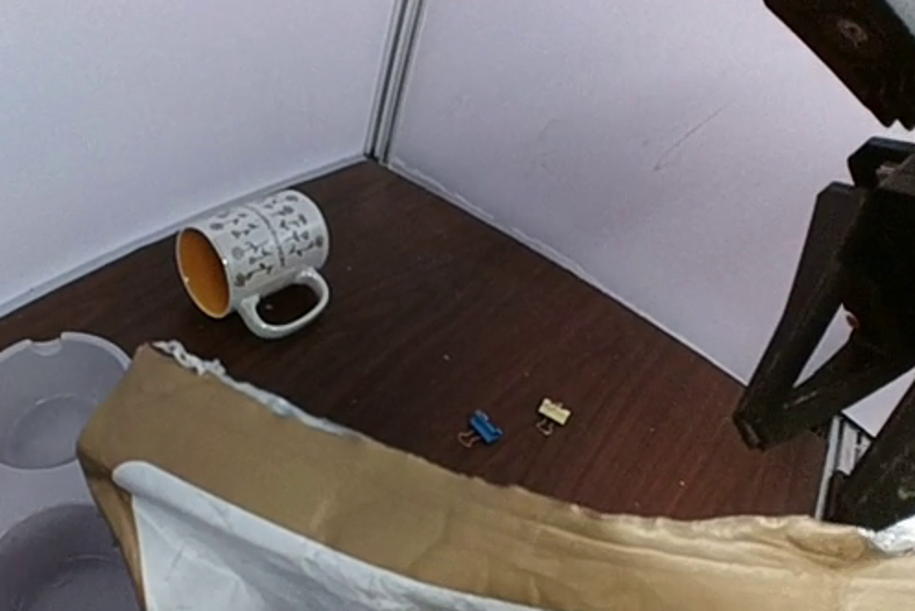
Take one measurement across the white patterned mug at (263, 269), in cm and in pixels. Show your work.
Real size ≈ 13.4 cm
Edge pixels: (189, 291), (328, 251)
Size in the image = √((328 - 189)² + (291 - 251)²) = 145 px
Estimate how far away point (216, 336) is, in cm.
51.9
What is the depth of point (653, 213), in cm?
69.0
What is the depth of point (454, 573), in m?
0.116
